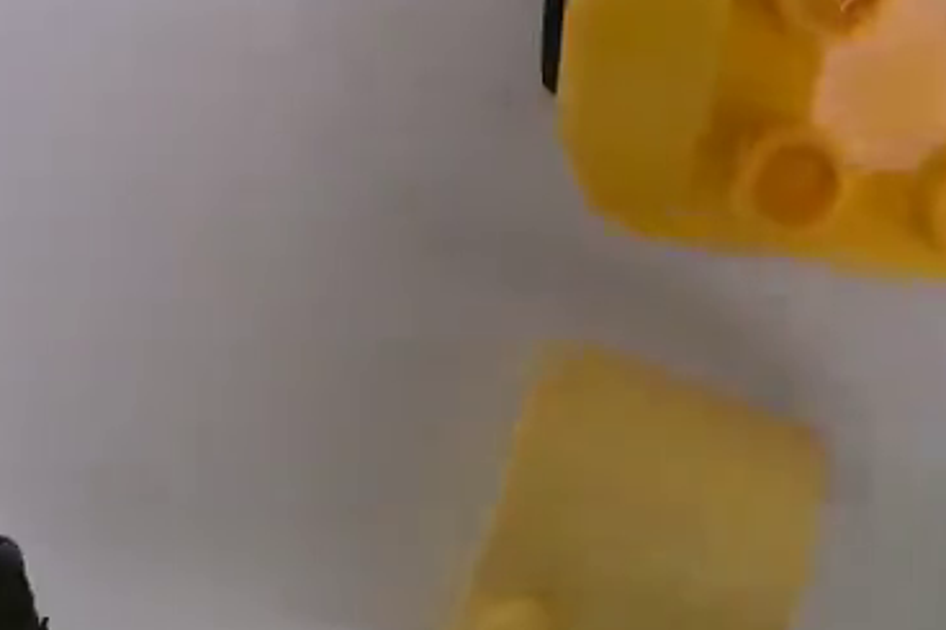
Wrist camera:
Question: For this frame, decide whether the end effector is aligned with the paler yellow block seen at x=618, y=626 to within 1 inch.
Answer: yes

